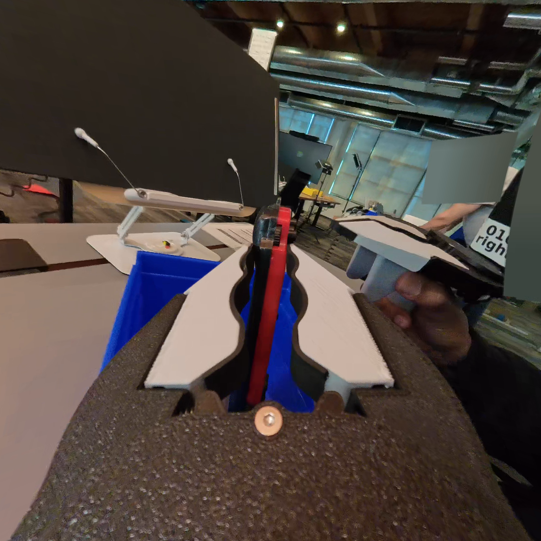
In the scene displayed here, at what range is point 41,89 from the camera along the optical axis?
260mm

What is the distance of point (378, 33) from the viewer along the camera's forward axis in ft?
11.44

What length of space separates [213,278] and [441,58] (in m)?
4.91

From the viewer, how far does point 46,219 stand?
1.89 m

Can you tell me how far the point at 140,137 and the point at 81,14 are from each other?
0.13 metres

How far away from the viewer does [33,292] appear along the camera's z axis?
299mm

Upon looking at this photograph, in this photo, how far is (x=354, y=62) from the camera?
3884 millimetres

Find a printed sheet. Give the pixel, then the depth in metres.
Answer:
(232, 233), 0.788 metres

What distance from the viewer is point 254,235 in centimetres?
14.1

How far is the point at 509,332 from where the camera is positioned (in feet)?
10.51

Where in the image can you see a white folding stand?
(158, 244)

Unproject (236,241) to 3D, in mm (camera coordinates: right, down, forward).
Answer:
(-104, -90, 728)

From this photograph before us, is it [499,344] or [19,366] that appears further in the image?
[499,344]

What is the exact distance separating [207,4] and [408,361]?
611.3 centimetres

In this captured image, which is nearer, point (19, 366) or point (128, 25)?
point (19, 366)

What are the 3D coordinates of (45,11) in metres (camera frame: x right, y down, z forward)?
(-0.245, -0.281, 0.257)

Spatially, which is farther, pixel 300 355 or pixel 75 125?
pixel 75 125

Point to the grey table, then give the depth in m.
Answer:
(48, 323), 0.266 m

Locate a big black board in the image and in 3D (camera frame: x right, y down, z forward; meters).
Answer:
[125, 93], at (-0.196, -0.238, 0.319)

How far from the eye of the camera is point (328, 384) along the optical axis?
6.6cm

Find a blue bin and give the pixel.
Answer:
(158, 293)

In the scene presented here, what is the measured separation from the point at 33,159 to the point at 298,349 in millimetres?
359
